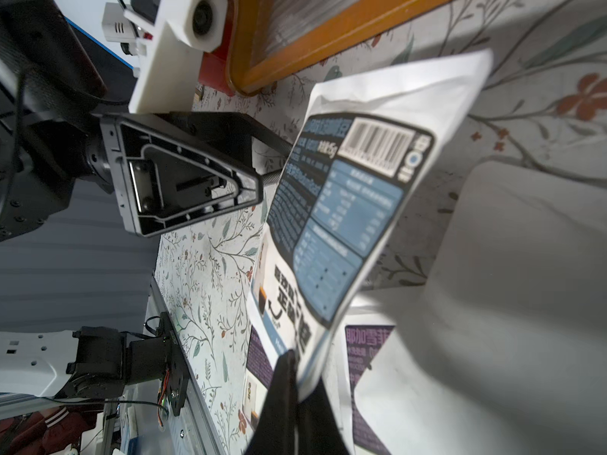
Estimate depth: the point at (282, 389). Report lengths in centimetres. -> 6.9 cm.
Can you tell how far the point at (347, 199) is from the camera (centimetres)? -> 7.7 cm.
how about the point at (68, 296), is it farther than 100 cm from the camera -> Nope.
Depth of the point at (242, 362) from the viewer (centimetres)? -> 26.2 cm.
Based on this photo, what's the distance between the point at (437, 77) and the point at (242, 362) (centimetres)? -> 27.5 cm.
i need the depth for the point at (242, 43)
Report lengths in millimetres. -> 267 mm.
